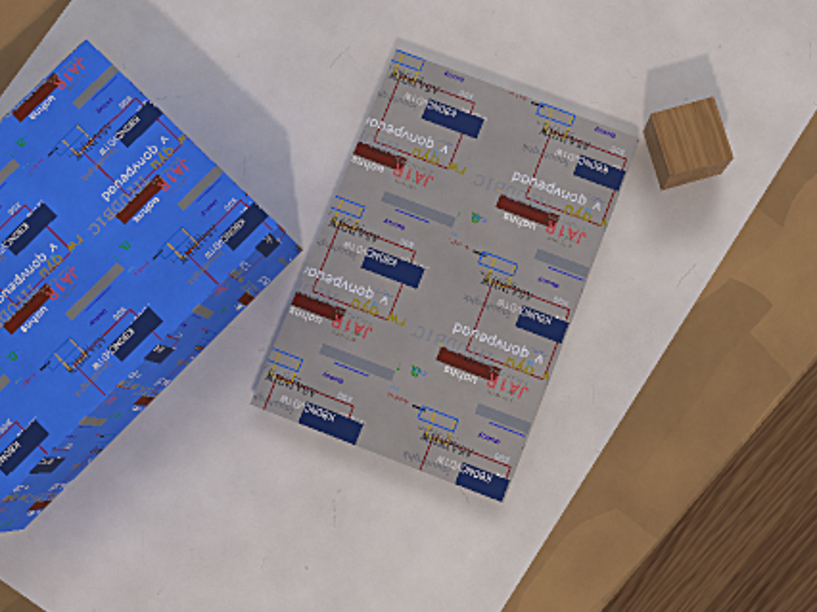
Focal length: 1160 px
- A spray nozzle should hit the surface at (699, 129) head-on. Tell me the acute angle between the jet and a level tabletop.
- 90 deg
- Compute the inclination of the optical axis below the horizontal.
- 81 deg
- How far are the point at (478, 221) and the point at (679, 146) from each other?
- 11 centimeters
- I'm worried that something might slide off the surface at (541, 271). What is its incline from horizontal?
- 0 deg
